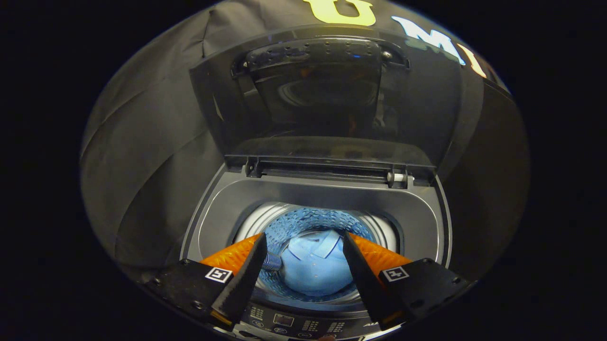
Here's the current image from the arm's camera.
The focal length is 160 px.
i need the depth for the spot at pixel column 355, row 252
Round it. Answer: 11 centimeters.
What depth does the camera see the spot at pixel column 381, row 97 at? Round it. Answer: 15 centimeters.
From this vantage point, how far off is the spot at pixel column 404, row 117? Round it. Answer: 16 centimeters.
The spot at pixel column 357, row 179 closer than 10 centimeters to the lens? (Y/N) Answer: N.
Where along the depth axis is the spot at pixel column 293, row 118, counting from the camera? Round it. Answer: 20 centimeters.
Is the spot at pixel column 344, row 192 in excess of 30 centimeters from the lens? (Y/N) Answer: N.
